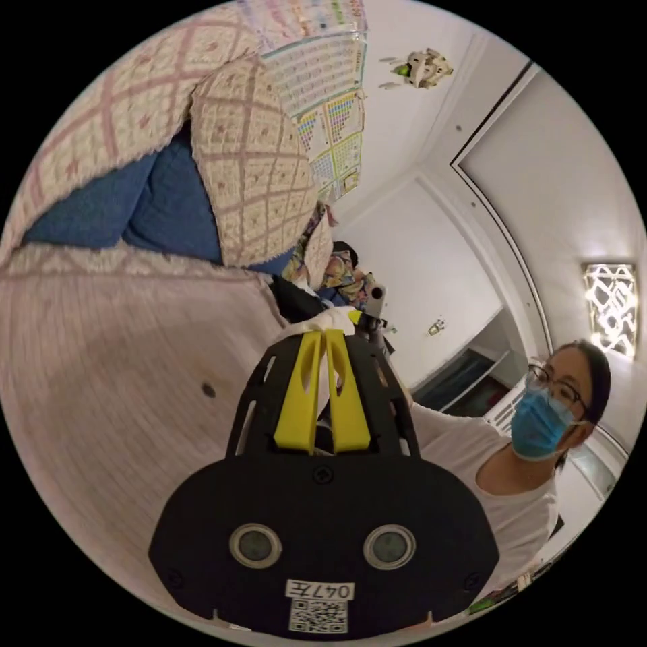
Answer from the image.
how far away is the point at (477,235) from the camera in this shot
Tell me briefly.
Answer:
The point at (477,235) has a depth from the camera of 2.20 meters.
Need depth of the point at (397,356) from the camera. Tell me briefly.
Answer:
Measured from the camera, the point at (397,356) is 2.82 meters away.
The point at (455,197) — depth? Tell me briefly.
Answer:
The point at (455,197) is at a depth of 2.08 meters.
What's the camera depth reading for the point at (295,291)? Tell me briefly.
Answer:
The point at (295,291) lies at roughly 0.96 meters from the camera.
